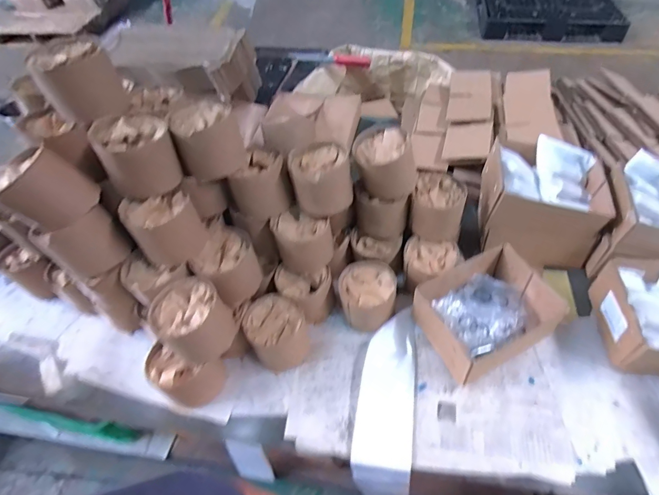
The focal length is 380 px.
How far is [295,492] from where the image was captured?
114.8 centimetres

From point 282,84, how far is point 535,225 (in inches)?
36.12

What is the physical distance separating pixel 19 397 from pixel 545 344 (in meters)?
0.86

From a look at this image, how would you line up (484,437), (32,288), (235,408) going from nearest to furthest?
(484,437) → (235,408) → (32,288)

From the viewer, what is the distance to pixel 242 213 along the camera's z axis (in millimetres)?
637

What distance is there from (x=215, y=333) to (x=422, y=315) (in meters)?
0.30

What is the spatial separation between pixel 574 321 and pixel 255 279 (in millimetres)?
524

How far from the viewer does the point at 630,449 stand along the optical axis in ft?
1.56

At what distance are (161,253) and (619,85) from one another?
3.143 feet

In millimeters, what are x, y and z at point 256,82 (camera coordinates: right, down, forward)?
(-209, -485, 1158)

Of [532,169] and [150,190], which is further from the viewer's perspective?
[532,169]

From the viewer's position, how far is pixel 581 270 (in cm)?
64.9

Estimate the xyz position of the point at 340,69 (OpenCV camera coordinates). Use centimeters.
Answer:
(4.3, -61.5, 133.1)

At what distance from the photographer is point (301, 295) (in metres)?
0.64

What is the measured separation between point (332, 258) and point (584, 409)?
1.473ft

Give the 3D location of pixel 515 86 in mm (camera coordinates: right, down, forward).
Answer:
(429, -370, 839)

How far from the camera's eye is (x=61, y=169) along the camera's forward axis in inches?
22.35

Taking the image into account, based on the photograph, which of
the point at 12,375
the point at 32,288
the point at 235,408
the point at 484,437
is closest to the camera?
the point at 484,437

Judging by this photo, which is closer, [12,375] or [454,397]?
[454,397]

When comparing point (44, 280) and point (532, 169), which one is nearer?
point (532, 169)

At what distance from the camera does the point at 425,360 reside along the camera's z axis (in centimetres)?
60.2

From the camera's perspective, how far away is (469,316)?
1.923ft

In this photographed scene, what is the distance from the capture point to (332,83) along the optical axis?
4.332 ft
